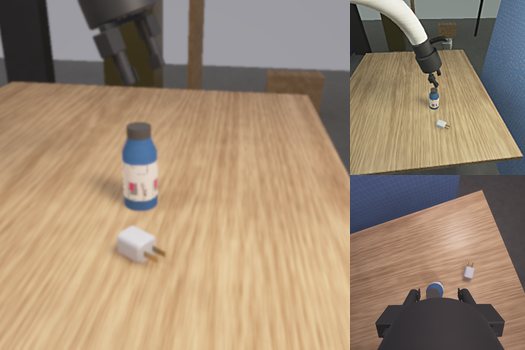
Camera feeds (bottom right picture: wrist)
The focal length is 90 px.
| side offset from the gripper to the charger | right 92 mm |
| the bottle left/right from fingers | left 8 mm |
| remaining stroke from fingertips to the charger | 141 mm |
